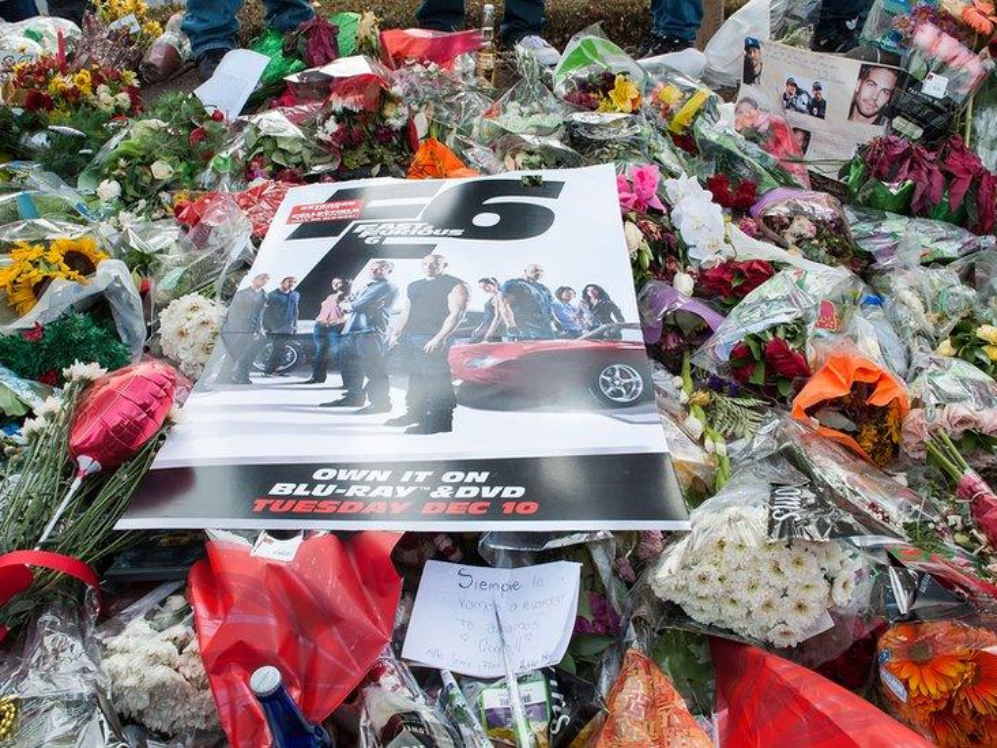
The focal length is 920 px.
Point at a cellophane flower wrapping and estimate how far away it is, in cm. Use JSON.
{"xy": [158, 665], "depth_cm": 99.1}
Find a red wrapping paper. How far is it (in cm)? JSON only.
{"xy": [293, 624], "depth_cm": 104.9}
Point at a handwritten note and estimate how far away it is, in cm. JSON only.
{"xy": [477, 624], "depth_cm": 108.3}
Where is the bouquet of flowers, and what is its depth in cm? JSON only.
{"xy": [755, 571], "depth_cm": 101.8}
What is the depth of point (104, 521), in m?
1.16
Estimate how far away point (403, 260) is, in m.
1.54
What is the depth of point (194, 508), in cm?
115.7
